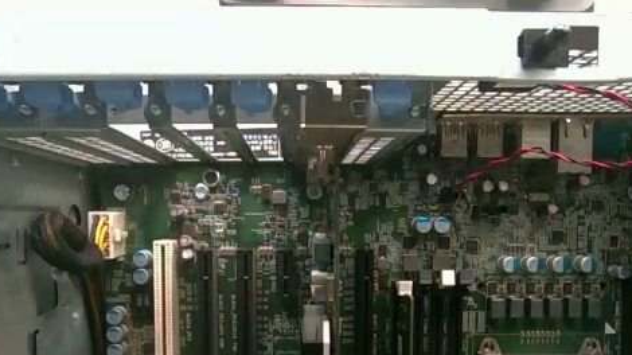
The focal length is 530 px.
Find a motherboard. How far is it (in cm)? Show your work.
Position in the image: (432, 293)
Edge pixels: (108, 308), (623, 317)
Size in pixels = sqrt((623 - 108)**2 + (317 - 308)**2) = 515 px
Real size ~ 27.3 cm
Depth = focal length * real size / size in pixels = 530 * 27.3 / 515 = 28.1 cm
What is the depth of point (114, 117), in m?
0.168
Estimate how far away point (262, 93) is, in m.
0.157
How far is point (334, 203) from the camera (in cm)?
27.3
